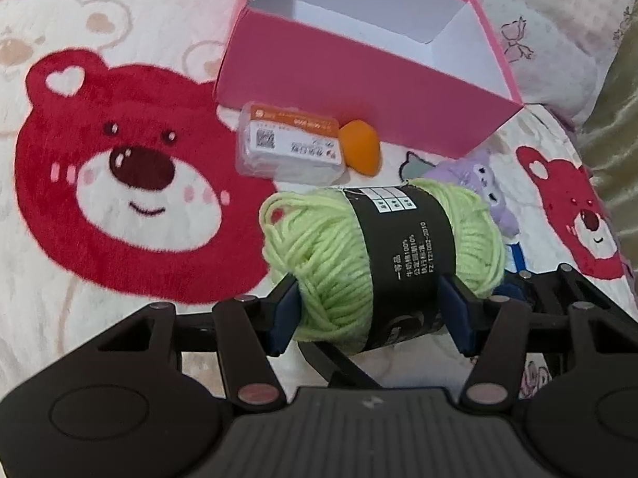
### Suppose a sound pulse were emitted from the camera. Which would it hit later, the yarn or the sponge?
The sponge

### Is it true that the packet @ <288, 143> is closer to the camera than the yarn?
No

